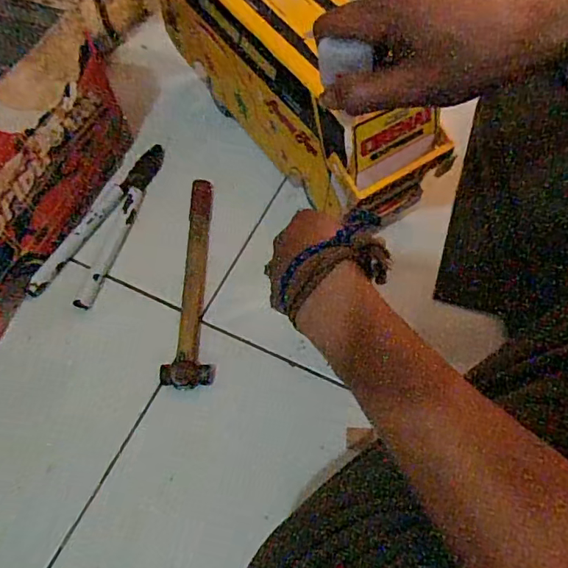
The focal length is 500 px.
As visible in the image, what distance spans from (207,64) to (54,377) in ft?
1.219

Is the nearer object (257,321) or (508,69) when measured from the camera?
(508,69)

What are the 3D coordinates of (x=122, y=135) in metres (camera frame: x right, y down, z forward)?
(-0.192, -0.176, 0.590)

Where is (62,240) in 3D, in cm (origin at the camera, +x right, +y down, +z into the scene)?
(-23.8, -4.6, 53.3)

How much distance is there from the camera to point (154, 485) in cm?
42.9

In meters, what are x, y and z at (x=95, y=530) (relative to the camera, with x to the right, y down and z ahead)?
(-0.157, 0.205, 0.413)

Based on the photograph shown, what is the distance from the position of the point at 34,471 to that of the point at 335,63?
1.388 ft

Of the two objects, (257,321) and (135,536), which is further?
(257,321)

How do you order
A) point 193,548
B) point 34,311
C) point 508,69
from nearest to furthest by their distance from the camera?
point 508,69 < point 193,548 < point 34,311

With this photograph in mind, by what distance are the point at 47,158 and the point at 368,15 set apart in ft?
1.132

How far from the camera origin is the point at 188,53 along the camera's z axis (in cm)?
58.7

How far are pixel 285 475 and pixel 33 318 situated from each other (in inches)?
11.67

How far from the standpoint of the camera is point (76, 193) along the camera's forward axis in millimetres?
535

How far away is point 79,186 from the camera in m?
0.536

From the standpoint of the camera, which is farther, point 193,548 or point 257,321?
point 257,321

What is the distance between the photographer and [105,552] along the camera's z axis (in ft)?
1.338

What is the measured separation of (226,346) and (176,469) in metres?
0.118

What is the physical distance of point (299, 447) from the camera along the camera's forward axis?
447 millimetres

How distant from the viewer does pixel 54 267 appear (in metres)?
0.523

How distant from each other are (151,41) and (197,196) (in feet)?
0.953

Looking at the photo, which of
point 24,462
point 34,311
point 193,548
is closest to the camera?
point 193,548

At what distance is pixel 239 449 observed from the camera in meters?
0.448

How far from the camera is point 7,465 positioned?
0.447 meters
